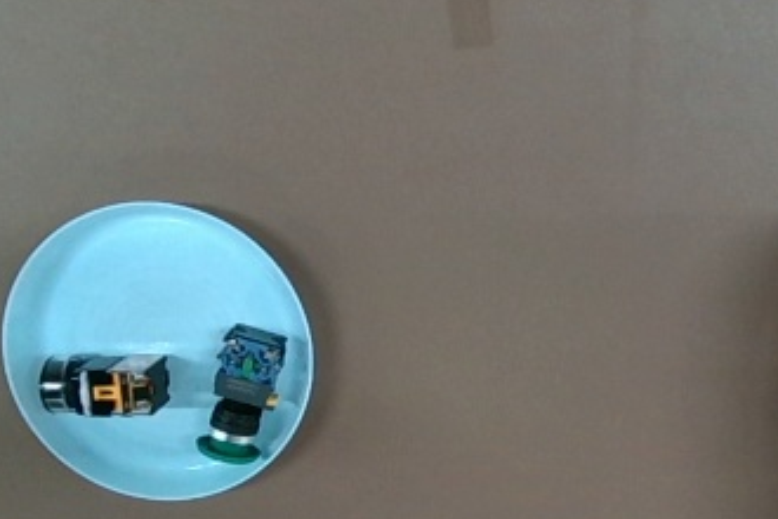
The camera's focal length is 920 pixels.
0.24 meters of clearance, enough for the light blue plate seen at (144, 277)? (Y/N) Y.
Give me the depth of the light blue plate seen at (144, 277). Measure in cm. 55.2 centimeters.
